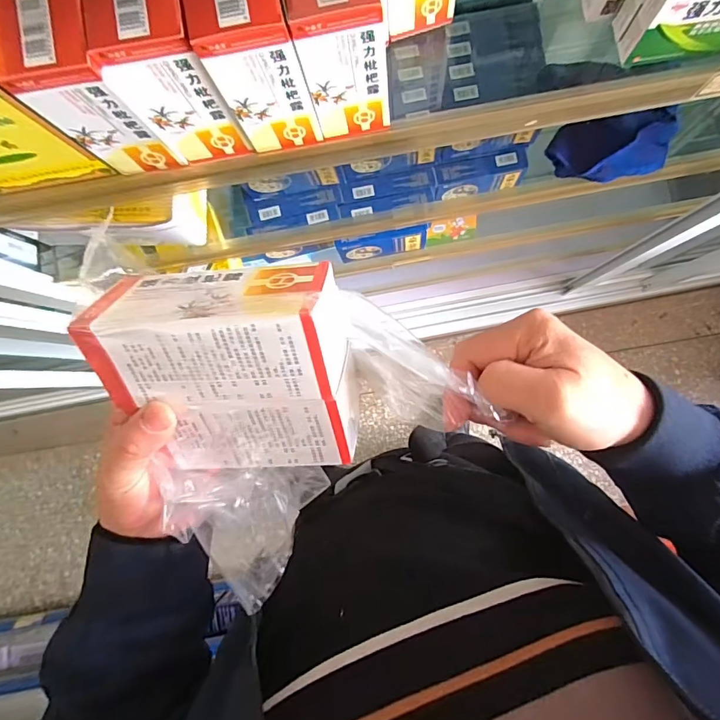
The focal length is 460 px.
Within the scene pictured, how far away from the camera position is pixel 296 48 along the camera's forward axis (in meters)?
0.288

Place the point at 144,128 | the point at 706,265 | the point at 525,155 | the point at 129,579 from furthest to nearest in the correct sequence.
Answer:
the point at 706,265, the point at 525,155, the point at 144,128, the point at 129,579

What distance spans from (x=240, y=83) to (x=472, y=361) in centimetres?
24.3

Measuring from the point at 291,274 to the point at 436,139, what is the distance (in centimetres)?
23.8

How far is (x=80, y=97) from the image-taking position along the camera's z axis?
313mm

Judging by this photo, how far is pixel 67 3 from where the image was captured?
28.8 centimetres

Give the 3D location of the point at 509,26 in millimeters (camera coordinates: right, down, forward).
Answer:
(207, -454, 593)

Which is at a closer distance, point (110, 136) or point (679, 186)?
point (110, 136)

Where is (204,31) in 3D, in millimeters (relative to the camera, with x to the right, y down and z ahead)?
(-89, -193, 276)

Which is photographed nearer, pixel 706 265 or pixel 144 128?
pixel 144 128

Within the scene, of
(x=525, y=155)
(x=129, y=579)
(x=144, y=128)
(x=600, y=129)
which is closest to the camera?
(x=129, y=579)

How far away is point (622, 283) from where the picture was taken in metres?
1.205

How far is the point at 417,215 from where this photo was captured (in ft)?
2.298

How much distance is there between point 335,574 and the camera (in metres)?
0.288

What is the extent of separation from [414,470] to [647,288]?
1.132 m

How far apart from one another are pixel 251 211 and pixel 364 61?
1.502ft

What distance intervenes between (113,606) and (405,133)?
16.48 inches

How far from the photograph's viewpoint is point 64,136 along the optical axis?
35.3 cm

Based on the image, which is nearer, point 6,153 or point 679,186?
point 6,153

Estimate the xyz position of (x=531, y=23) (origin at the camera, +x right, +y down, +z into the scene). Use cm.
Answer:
(23.5, -45.7, 58.9)

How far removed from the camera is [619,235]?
3.090 ft

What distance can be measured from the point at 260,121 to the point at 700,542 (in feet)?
1.344

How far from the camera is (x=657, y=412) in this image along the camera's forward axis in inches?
9.04
